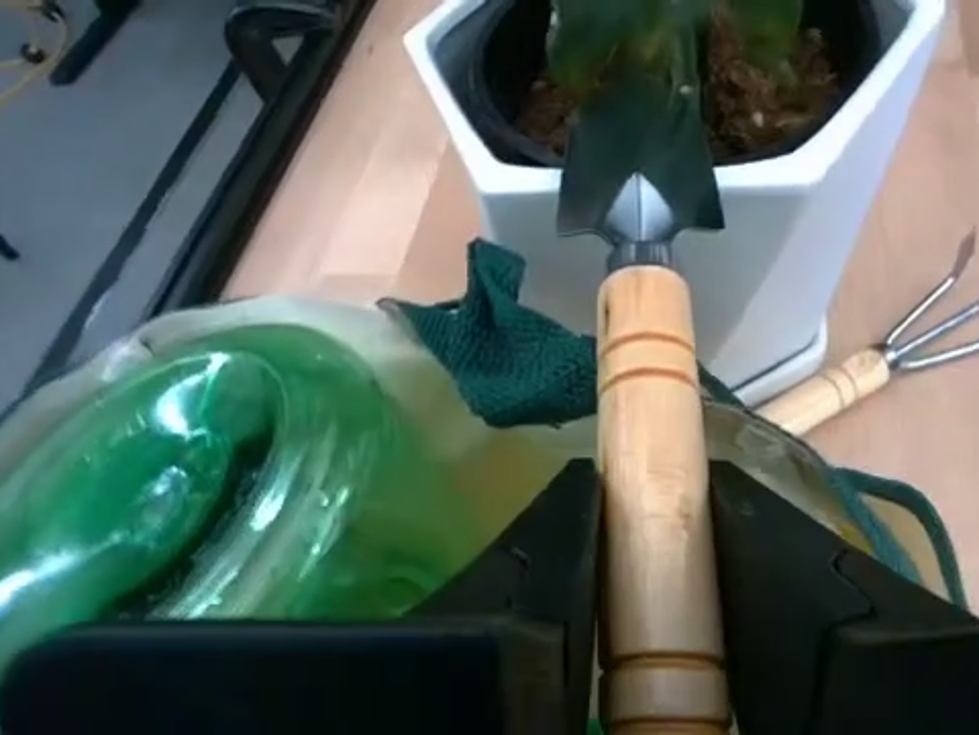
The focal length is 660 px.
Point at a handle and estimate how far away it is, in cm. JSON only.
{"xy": [665, 680], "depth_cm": 7.9}
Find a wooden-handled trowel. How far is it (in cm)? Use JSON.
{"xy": [637, 192], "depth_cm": 11.9}
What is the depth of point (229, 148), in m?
1.819
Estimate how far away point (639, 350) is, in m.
0.102
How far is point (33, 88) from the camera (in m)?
2.140
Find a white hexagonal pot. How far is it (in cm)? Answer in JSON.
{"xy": [765, 266], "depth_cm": 17.4}
